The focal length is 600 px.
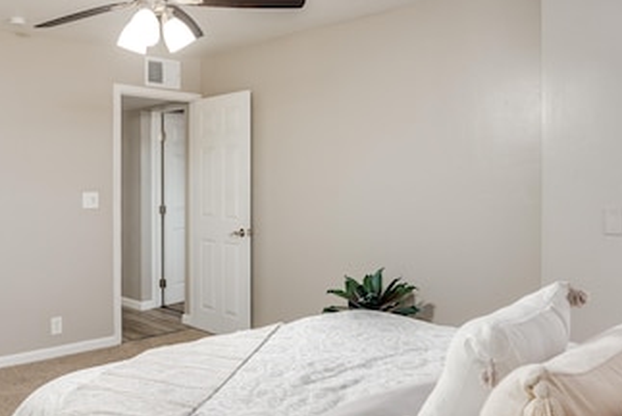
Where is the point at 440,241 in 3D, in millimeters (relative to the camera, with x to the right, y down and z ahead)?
(761, 199, 3701)

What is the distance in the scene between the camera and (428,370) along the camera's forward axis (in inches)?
79.4

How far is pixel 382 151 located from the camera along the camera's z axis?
13.0ft

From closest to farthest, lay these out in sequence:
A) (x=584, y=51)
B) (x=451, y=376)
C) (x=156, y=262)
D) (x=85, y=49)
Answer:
(x=451, y=376) → (x=584, y=51) → (x=85, y=49) → (x=156, y=262)

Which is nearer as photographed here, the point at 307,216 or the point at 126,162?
the point at 307,216

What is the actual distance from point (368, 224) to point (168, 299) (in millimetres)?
3157

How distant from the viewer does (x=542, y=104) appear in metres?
3.14

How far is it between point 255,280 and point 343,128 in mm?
1467

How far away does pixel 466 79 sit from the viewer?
3.54m

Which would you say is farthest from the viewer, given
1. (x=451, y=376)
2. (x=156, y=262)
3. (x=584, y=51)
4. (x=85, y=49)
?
(x=156, y=262)

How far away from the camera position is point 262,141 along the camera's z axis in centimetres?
471

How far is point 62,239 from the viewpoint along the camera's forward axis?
4487 millimetres

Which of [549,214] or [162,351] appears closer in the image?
[162,351]

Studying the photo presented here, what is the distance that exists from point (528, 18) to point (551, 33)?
0.25m

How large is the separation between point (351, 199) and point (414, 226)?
0.53m

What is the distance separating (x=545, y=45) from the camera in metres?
3.08

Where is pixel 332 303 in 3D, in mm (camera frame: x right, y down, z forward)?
(136, 668, 4292)

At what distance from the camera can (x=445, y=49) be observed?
3.62 meters

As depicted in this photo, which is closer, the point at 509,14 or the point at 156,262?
the point at 509,14

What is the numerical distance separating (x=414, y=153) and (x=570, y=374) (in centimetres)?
274

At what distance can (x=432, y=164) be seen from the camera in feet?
12.2

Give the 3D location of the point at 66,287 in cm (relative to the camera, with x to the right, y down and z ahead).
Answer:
(-188, 61, 450)

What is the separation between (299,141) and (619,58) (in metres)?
2.19
